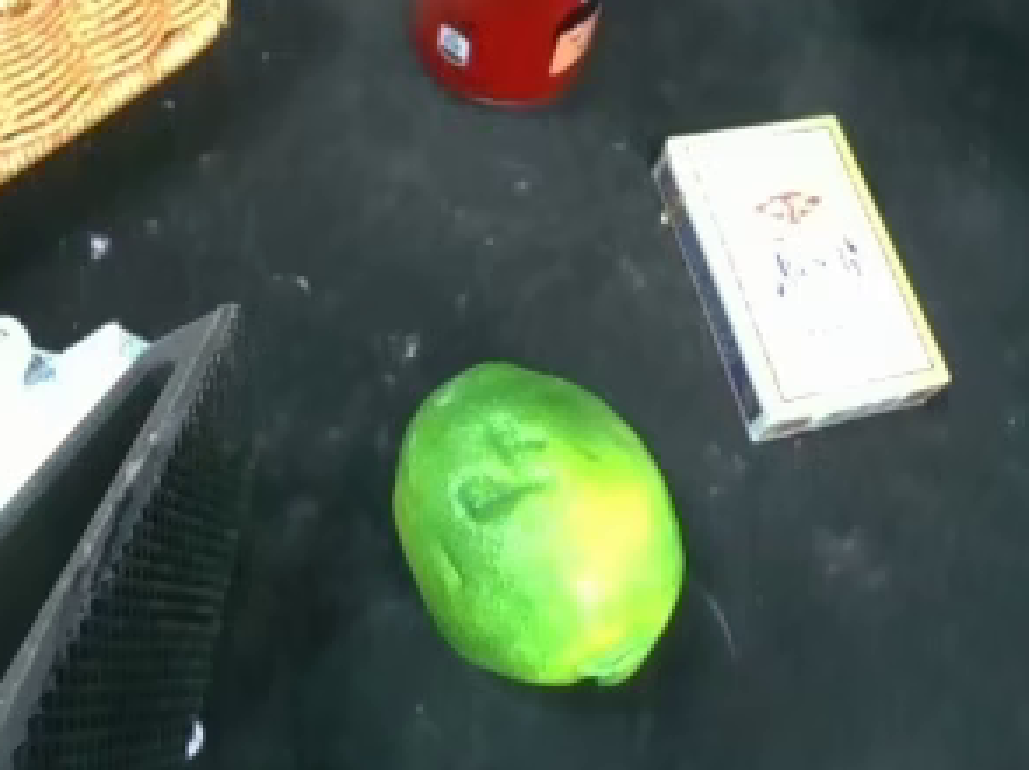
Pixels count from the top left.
Estimate the green fruit's real width, not how big it looks in the image. Tell me briefly.
Answer: About 6.6 centimetres, judging by the image.
